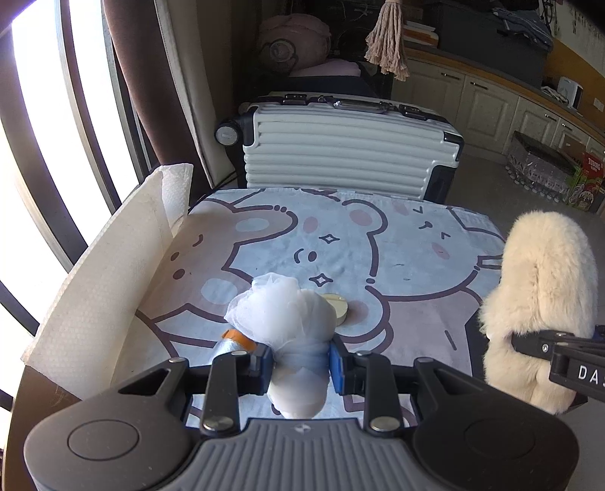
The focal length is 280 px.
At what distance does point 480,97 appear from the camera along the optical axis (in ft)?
3.290

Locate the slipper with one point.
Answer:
[545,298]

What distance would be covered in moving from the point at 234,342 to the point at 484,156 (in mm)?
1628

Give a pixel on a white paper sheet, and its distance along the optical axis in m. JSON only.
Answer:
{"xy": [110, 272], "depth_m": 0.344}

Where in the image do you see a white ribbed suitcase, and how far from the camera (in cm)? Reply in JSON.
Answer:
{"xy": [348, 151], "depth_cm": 55.0}

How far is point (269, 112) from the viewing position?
0.505 metres

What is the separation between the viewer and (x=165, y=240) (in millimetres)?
514

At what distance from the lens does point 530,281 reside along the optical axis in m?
0.136

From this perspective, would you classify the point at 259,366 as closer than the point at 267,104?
Yes

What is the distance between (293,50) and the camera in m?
0.565

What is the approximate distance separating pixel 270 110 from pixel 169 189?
0.262m

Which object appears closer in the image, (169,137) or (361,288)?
(361,288)

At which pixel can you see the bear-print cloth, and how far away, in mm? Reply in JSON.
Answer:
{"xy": [340, 234], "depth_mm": 533}

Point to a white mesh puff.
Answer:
[282,314]

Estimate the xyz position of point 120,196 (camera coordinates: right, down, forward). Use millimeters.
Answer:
(-387, -173, 499)

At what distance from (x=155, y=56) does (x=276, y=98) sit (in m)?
0.308

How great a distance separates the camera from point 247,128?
1.706ft

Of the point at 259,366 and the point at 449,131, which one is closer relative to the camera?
the point at 259,366

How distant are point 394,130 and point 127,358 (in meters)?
0.644

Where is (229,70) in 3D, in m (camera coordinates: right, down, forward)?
(-0.206, -0.589, 0.628)

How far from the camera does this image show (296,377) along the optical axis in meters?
0.132

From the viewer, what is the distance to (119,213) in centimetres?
36.6
